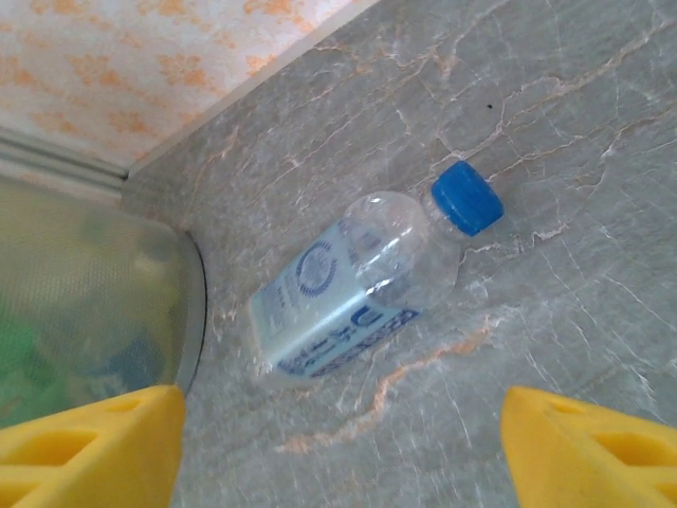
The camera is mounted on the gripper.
What depth does the camera see the bin @ (96, 307) at? Use inches. Number only.
12.3
How far to the left or right of where the gripper is pointing is the bin @ (96, 307)? Use inches. Number only. Count left as positive.
7.4
